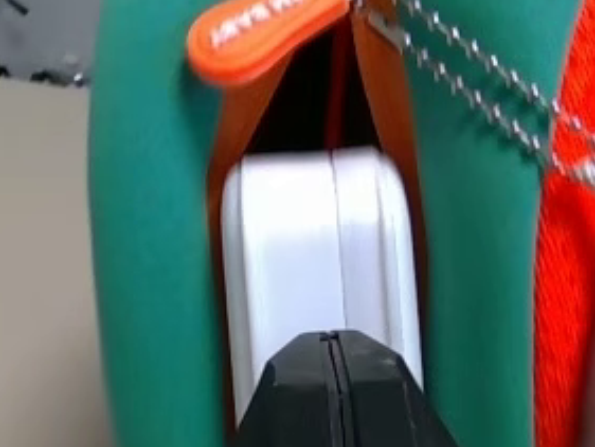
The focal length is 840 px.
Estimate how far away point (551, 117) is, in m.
0.13
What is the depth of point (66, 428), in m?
0.36
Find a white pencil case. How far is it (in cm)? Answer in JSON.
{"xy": [312, 251], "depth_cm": 13.5}
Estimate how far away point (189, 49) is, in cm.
13.7
